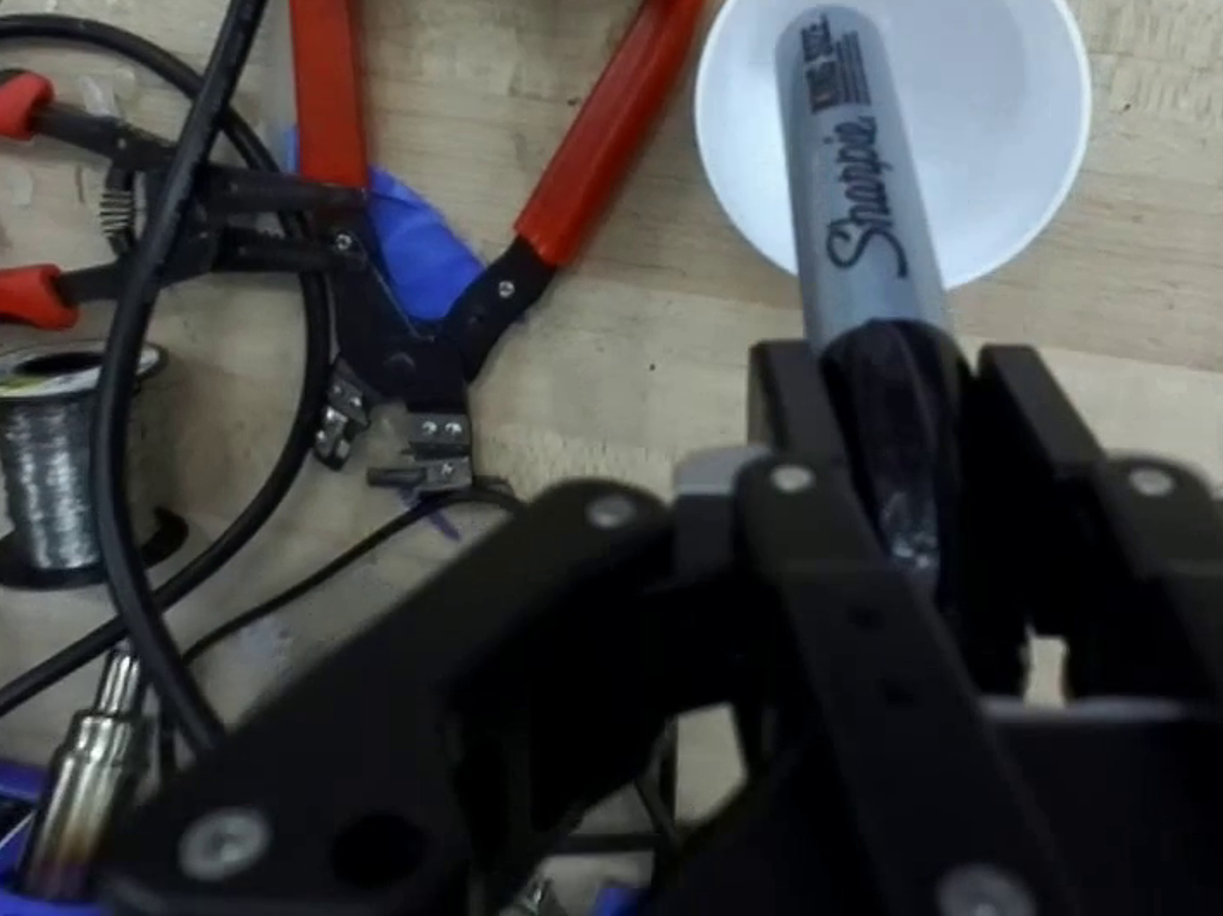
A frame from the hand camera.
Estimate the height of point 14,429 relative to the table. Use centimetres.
4.3 cm
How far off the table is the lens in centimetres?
32.2 cm
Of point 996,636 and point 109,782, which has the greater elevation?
Point 996,636
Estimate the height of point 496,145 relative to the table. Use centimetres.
0.0 cm
